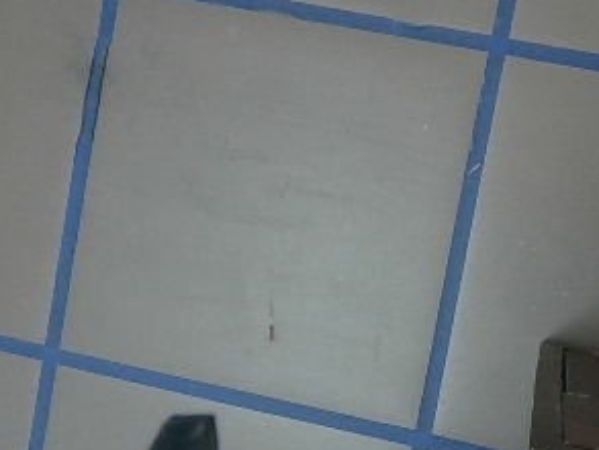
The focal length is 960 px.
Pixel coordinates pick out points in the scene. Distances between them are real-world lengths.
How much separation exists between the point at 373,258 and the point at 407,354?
6.0 cm

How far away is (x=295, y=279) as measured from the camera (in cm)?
57.9

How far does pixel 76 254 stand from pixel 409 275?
20.9 cm

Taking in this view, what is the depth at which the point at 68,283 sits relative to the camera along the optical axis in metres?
0.619

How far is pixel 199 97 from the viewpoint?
23.20 inches

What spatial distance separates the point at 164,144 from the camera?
59.7 centimetres

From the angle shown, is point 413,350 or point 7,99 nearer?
point 413,350

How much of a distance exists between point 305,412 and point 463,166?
17.5cm

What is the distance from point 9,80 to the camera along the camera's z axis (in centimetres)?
62.3

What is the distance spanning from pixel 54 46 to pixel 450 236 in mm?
272

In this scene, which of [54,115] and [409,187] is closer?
[409,187]

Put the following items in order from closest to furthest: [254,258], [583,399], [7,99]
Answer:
[583,399] < [254,258] < [7,99]

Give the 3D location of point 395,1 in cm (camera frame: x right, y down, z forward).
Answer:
(5.6, -13.1, 55.2)

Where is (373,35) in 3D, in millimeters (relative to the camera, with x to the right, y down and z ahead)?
(43, -111, 557)

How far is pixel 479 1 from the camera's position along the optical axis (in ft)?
1.766

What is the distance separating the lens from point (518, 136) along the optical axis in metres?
0.536

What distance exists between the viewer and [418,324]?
0.559m

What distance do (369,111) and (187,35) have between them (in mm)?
121

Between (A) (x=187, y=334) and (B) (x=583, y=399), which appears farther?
(A) (x=187, y=334)

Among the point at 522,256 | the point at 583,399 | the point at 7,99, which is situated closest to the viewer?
the point at 583,399

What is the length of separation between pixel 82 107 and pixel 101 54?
0.035 meters

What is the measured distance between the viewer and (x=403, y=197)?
0.557 metres

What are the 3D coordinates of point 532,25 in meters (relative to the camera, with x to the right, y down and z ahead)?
(0.132, -0.114, 0.530)
